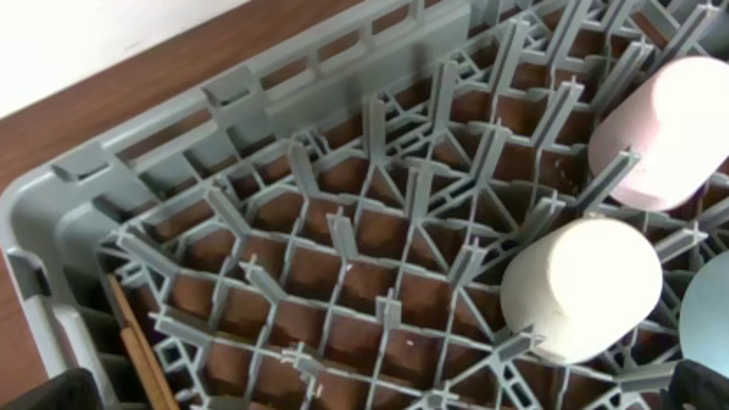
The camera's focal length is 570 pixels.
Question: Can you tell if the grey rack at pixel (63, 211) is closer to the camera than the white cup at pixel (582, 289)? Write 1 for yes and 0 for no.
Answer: 0

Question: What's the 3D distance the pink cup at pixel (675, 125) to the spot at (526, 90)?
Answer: roughly 13.9 cm

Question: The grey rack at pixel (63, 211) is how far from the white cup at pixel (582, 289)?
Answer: roughly 30.3 cm

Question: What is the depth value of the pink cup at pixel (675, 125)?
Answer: roughly 30.8 cm

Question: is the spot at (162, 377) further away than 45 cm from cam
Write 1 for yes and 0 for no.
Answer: 0

